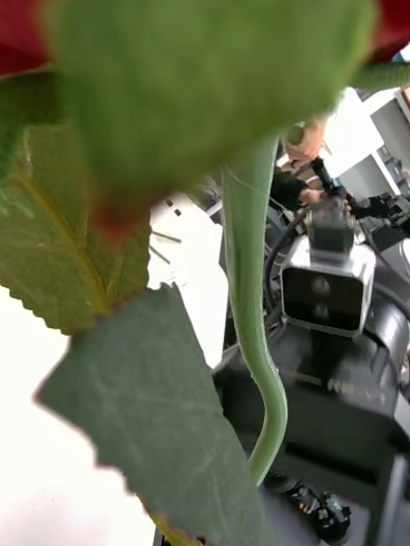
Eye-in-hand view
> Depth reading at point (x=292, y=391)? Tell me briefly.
Along the camera's viewing axis, point (x=292, y=391) is 0.207 metres out.
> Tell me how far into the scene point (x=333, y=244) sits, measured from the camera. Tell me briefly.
Seen from the camera, point (x=333, y=244) lies at a depth of 0.207 metres.
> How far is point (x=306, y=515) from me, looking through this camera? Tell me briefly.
The depth of point (x=306, y=515) is 2.239 metres.
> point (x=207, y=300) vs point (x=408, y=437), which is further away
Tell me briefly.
Of point (x=207, y=300) and point (x=408, y=437), the more distant from the viewpoint is point (x=207, y=300).
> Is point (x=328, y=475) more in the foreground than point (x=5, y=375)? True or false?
true
